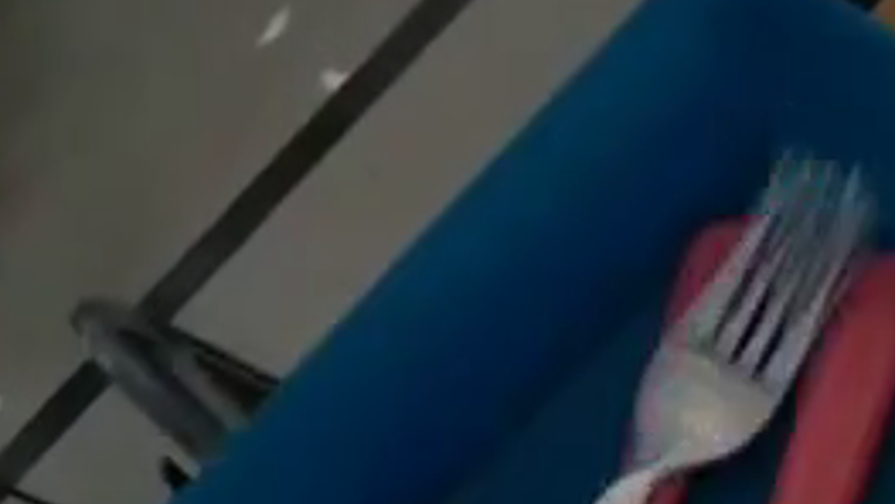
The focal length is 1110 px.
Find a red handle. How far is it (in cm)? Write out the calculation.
Pixel: (859, 362)
Edge pixels: (784, 462), (864, 491)
Span in the image = √((864 - 784)² + (491 - 462)²) = 85 px
Actual span ≈ 1.7 cm
Depth = focal length · actual span / span in the image = 1110 · 1.7 / 85 = 22.2 cm
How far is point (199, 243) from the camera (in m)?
1.561
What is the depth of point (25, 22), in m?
1.910
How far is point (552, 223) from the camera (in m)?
0.223
